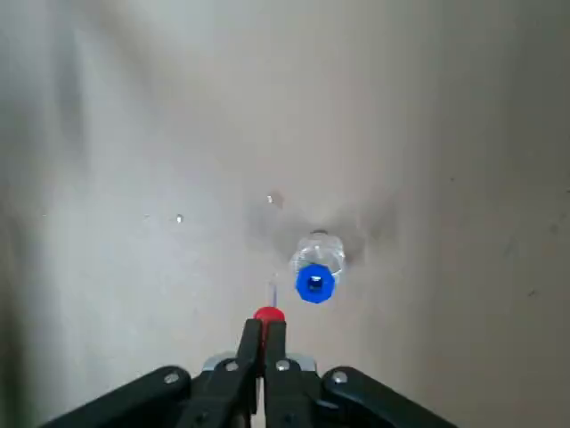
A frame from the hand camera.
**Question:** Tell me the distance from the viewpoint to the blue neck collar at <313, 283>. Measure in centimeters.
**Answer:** 32.1 centimeters

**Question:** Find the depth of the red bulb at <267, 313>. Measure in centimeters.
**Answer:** 15.5 centimeters

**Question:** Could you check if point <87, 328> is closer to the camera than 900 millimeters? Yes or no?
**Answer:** Yes

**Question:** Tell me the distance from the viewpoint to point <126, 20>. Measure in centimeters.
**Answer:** 40.7 centimeters

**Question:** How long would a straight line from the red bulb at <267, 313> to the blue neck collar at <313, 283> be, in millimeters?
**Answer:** 170 millimeters

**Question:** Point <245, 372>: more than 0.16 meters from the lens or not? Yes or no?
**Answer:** No

